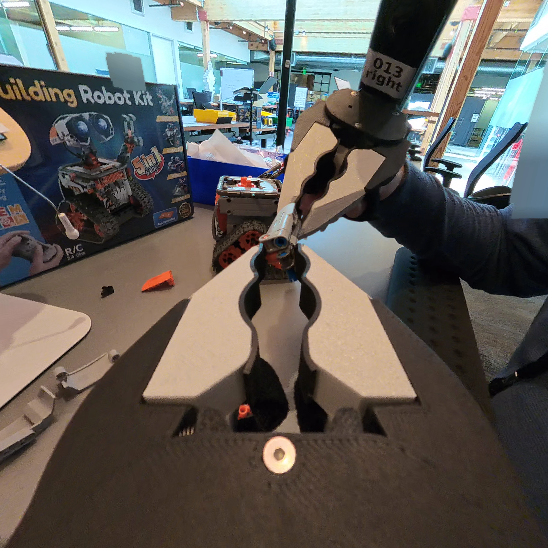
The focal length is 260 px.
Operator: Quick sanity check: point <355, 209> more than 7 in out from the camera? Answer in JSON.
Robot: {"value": true}
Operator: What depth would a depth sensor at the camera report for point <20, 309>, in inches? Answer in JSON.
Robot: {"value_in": 11.7}
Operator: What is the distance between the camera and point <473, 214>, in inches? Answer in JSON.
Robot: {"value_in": 13.1}
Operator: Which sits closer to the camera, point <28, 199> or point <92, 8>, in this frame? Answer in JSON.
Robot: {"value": "point <28, 199>"}
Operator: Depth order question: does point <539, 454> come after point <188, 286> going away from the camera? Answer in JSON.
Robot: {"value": false}
